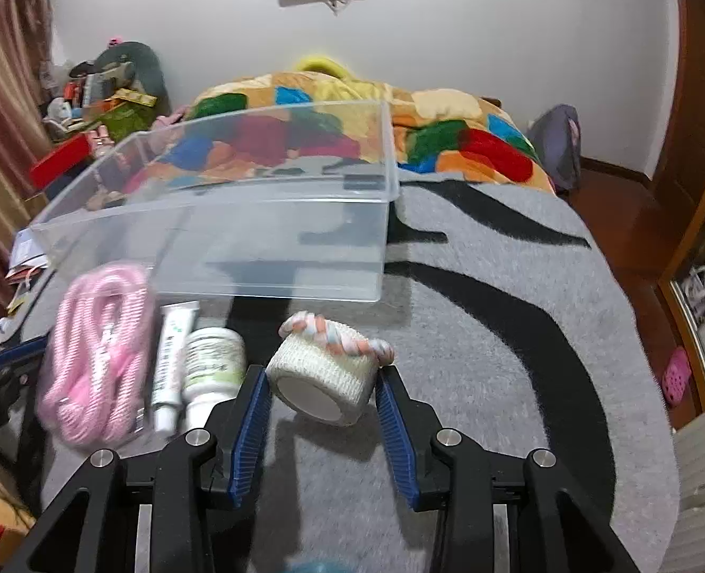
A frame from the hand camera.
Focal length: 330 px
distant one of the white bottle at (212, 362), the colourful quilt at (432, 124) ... The colourful quilt
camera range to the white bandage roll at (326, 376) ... 10.0 centimeters
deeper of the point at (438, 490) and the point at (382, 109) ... The point at (382, 109)
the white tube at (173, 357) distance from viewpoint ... 14.9 centimeters
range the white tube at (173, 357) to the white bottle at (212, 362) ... 3.8 centimeters
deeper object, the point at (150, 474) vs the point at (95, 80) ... The point at (95, 80)
